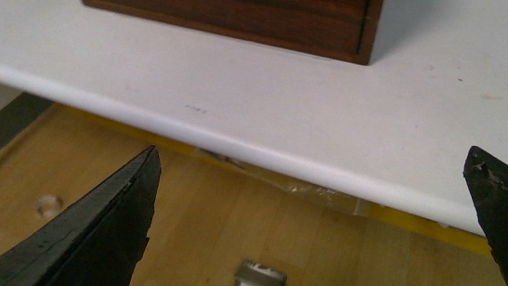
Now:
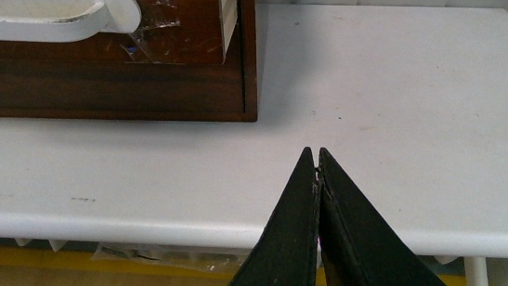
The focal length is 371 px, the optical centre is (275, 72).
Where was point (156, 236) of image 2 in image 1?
[257, 158]
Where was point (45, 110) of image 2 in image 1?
[168, 17]
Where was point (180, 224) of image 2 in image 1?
[280, 153]
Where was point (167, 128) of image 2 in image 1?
[277, 55]
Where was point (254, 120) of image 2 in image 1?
[365, 63]
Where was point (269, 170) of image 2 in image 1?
[374, 120]
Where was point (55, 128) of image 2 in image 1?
[174, 35]
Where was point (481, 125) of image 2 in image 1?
out of view
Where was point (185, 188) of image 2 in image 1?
[288, 119]
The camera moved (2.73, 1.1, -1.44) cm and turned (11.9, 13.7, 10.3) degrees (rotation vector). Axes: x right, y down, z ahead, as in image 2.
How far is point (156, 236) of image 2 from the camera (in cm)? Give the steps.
Same point in image 1: (257, 158)
Lens distortion: small
Corrected for the turn = (257, 158) rotated by (-11.9, -13.7, -10.3) degrees = (186, 260)
Shift in x = 186 − 156 = 30 px
Pixels from centre = 186 − 275 = -89 px
Depth = (focal length × move right − pixels from centre × move ahead) / shift = (371 × 2.73 − (-89) × (-1.44)) / 30 = (1012.83 − 128.16) / 30 = 884.67 / 30 = 29.5 cm
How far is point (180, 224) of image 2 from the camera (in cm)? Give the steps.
Same point in image 1: (280, 153)
Lens distortion: small
Corrected for the turn = (280, 153) rotated by (-11.9, -13.7, -10.3) degrees = (211, 248)
Shift in x = 211 − 180 = 31 px
Pixels from centre = 211 − 275 = -64 px
Depth = (focal length × move right − pixels from centre × move ahead) / shift = (371 × 2.73 − (-64) × (-1.44)) / 31 = (1012.83 − 92.16) / 31 = 920.67 / 31 = 29.7 cm
